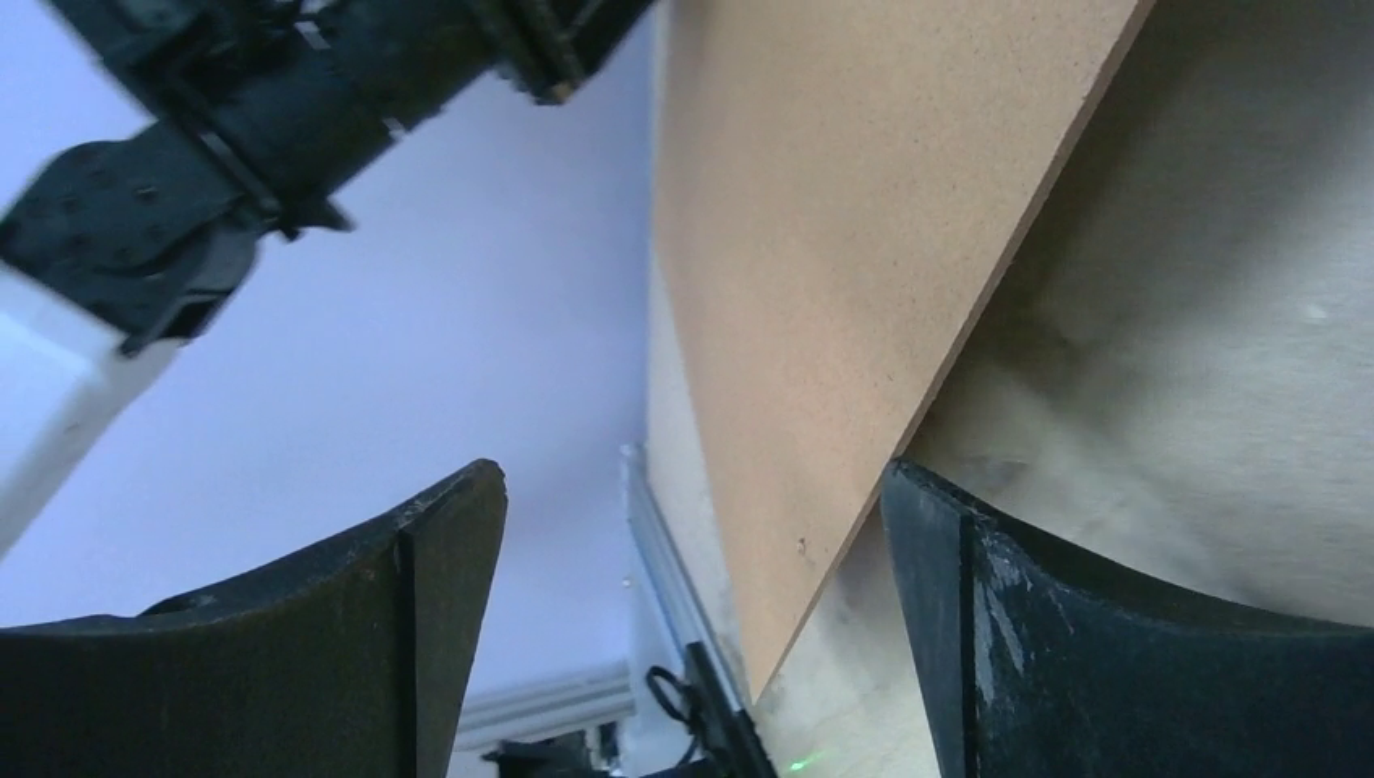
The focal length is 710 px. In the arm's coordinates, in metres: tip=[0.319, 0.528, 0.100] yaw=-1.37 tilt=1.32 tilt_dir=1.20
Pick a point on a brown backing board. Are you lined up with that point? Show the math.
Brown backing board: pixel (870, 120)
Going straight down, the gripper lands at: (1001, 431)
Offset right in the picture ≈ -0.025 m
Offset up in the picture ≈ 0.071 m
Picture right, in the arm's axes = (cos(yaw), sin(yaw)) = (cos(-1.37), sin(-1.37)) = (0.199, -0.980)
Picture up, in the arm's axes = (-sin(yaw), cos(yaw)) = (0.980, 0.199)
Move = offset right · picture right + offset up · picture up = -0.025 · (0.199, -0.980) + 0.071 · (0.980, 0.199) = (0.065, 0.039) m
Goal = tip + move = (0.319, 0.528) + (0.065, 0.039) = (0.384, 0.567) m
Length of the move = √(0.065² + 0.039²) = 0.076 m
Lined up (within 0.02 m)? 0.076 ≥ 0.02, so no
